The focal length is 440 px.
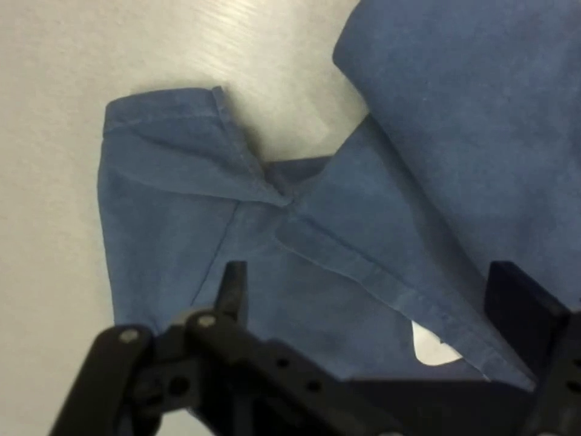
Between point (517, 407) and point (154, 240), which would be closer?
point (517, 407)

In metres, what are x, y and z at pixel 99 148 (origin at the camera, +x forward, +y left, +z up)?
(0.253, 0.110, 0.040)

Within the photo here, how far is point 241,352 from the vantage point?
0.095 meters

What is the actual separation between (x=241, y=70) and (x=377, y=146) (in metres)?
0.080

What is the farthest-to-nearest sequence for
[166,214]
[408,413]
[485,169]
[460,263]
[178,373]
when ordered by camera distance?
[166,214]
[460,263]
[485,169]
[178,373]
[408,413]

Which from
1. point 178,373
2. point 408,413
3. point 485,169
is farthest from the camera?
point 485,169

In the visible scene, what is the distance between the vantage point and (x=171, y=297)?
0.276 meters

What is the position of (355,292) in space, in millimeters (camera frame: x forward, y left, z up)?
(261, -38, -43)

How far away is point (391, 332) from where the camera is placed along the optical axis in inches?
10.54

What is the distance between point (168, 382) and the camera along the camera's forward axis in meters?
0.112

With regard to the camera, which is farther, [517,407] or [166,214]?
[166,214]

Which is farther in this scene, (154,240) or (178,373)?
(154,240)

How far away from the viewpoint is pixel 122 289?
0.278m

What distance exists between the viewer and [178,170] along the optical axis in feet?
0.722

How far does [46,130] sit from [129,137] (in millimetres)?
66

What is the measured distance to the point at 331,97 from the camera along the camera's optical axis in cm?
22.5

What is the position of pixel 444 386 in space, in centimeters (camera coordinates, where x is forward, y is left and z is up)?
(9.4, -3.2, -3.6)

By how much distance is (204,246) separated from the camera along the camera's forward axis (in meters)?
0.261

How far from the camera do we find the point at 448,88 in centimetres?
17.4

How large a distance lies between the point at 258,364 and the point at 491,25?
15.0 centimetres

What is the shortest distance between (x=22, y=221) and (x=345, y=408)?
0.893 ft

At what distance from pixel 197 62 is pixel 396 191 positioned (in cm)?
12.0

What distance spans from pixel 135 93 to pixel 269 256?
4.59 inches
